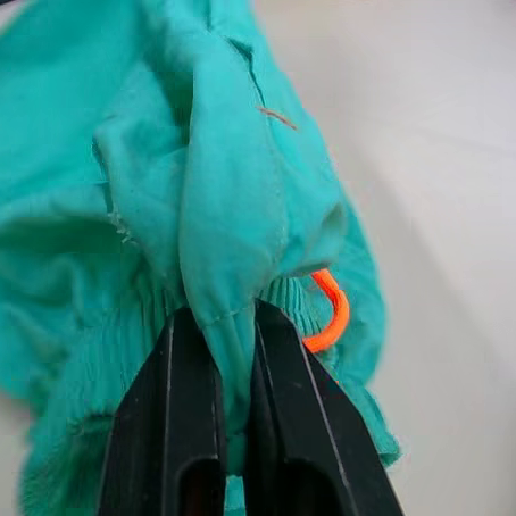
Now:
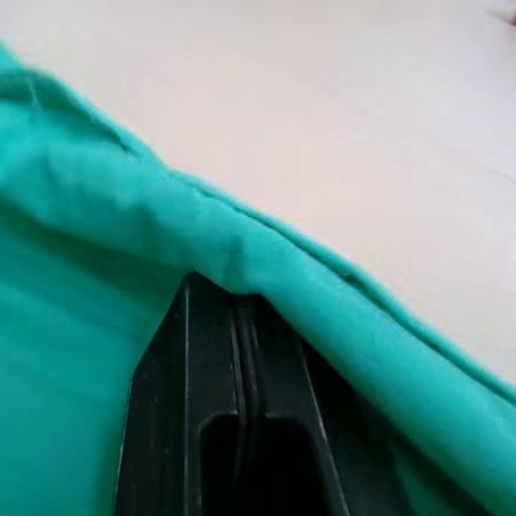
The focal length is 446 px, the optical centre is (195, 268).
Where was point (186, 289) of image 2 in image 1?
on the gripper
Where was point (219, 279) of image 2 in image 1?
moved
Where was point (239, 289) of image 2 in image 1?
moved
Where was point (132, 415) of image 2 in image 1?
on the gripper
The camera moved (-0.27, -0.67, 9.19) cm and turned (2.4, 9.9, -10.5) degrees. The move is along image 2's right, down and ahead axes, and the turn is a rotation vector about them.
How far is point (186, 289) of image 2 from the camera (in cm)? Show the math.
Match in image 1: it moves with the camera, so can't triangulate
Depth ~ 6.9 cm
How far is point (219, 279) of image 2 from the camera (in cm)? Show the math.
Match in image 1: it moved, so can't triangulate
Depth ~ 6.9 cm
